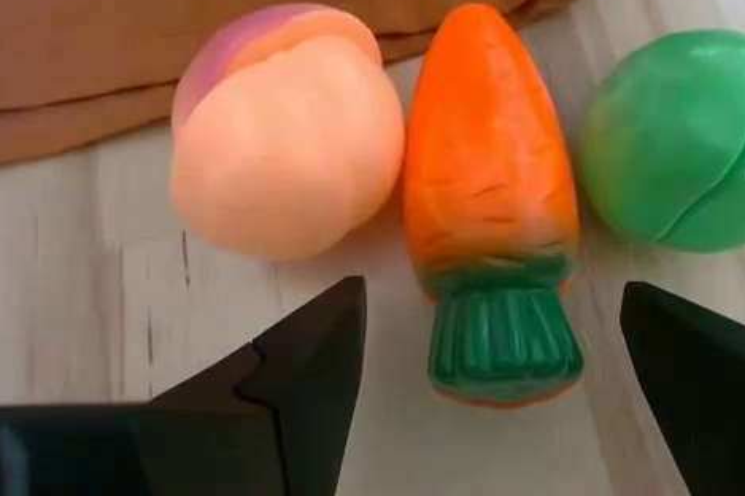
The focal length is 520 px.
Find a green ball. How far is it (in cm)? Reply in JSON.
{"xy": [704, 137], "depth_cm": 9.7}
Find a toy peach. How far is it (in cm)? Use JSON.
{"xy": [288, 112], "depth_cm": 9.5}
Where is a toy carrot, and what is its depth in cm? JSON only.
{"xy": [488, 191], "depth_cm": 10.0}
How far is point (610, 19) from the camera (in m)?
0.155
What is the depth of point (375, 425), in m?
0.121
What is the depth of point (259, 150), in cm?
9.4
